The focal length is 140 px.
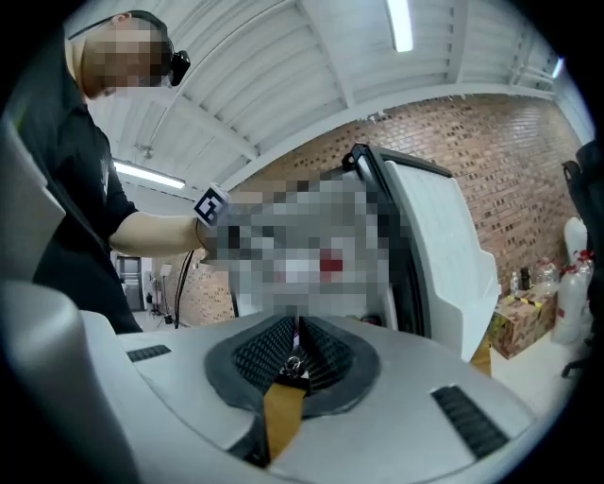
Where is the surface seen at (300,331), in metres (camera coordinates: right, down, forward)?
(-0.001, 0.070, 0.096)

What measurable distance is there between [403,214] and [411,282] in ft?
0.395

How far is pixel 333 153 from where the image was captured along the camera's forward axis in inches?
59.70

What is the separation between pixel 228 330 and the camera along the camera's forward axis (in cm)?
6.6

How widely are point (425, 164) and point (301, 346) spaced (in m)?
0.535

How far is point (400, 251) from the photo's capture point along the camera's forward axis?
0.217m

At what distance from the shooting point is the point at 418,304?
0.623ft

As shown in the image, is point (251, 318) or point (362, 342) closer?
point (362, 342)

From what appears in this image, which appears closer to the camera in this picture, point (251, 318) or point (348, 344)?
point (348, 344)

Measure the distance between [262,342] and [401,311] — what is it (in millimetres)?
272

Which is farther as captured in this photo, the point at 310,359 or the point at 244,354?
the point at 310,359

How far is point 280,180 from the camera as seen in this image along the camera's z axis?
1.814m

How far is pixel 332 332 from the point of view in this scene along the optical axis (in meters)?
0.072

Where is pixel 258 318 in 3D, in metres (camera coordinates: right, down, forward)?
(-0.029, 0.053, 0.086)

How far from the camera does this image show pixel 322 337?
0.076 meters

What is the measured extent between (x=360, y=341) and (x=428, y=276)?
235 mm

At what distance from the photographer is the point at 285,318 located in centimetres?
9.0

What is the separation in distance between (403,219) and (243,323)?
276 mm

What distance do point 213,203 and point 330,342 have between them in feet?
0.842

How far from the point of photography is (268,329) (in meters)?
0.073

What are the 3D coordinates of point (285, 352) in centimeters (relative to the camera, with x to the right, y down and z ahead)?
(-1.2, 8.4, 8.9)
